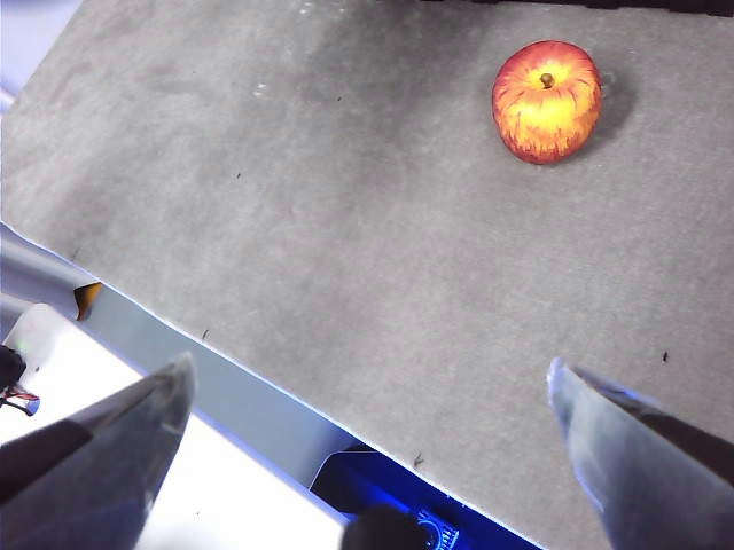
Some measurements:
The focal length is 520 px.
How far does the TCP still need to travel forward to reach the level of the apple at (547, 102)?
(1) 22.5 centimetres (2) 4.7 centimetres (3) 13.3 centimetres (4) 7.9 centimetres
1
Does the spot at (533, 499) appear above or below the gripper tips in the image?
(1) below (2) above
1
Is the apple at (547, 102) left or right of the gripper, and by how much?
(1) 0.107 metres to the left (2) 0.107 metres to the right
2
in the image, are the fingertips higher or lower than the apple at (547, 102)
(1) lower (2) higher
1
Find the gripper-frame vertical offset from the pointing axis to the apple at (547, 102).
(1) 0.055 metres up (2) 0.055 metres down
1
